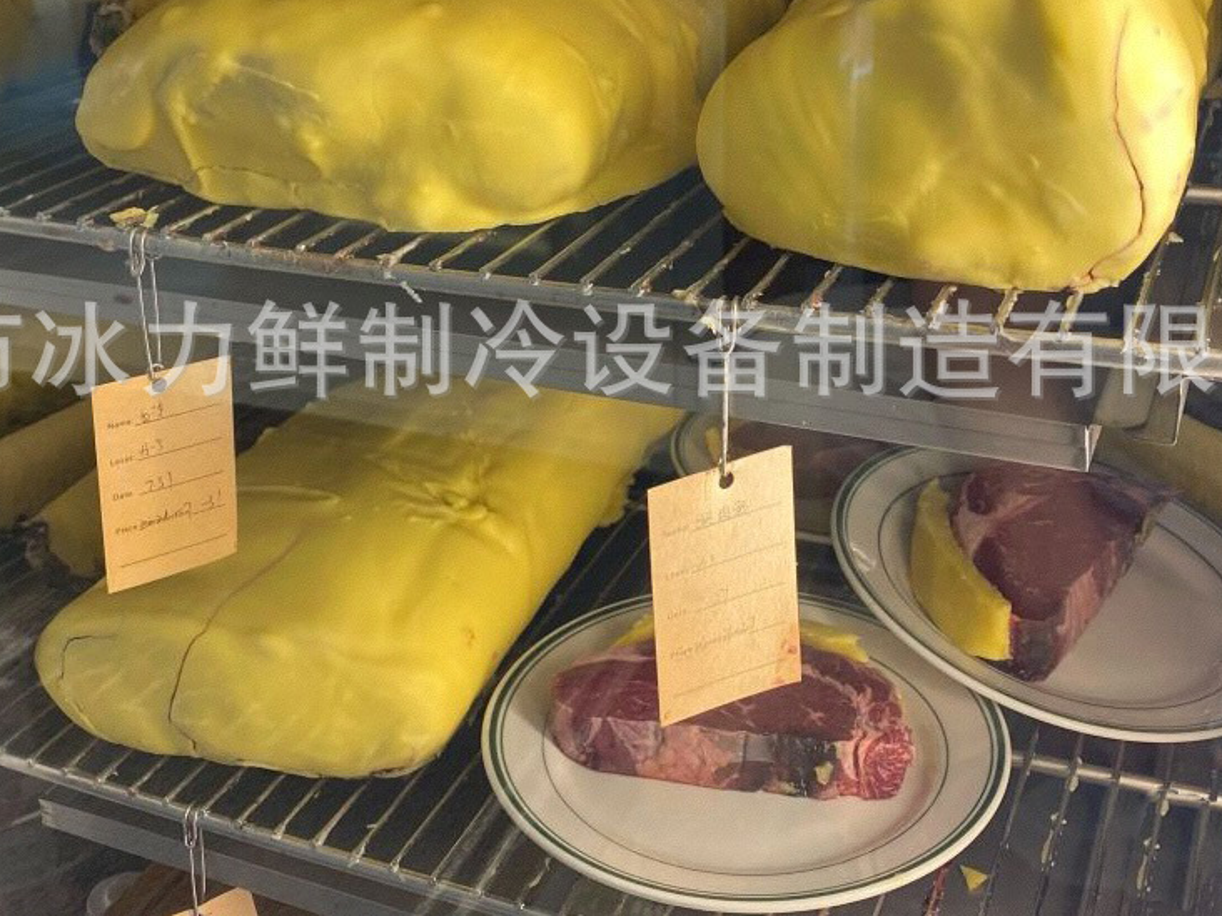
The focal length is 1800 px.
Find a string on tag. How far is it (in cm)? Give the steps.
Location: (727, 372)
Edges: (725, 297), (727, 486)
Apparent span = √((727 - 725)² + (486 - 297)²) = 189 px
Actual span ≈ 8.0 cm
Distance from the camera = focal length × actual span / apparent span = 1800 × 8.0 / 189 = 76.2 cm
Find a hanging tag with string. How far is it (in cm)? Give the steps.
Location: (723, 564)
Edges: (718, 706), (735, 307)
Apparent span = √((735 - 718)² + (706 - 307)²) = 399 px
Actual span ≈ 18.7 cm
Distance from the camera = focal length × actual span / apparent span = 1800 × 18.7 / 399 = 84.4 cm
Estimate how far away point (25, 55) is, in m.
0.971
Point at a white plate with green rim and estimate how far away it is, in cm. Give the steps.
Location: (748, 823)
Edges: (491, 783), (997, 798)
Apparent span = √((997 - 491)² + (798 - 783)²) = 506 px
Actual span ≈ 25.1 cm
Distance from the camera = focal length × actual span / apparent span = 1800 × 25.1 / 506 = 89.3 cm
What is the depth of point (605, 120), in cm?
82.3
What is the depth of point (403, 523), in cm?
98.4
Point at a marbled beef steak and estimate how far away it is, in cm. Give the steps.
Location: (743, 733)
Edges: (553, 716), (913, 744)
Apparent span = √((913 - 553)² + (744 - 716)²) = 361 px
Actual span ≈ 18.3 cm
Distance from the camera = focal length × actual span / apparent span = 1800 × 18.3 / 361 = 91.2 cm
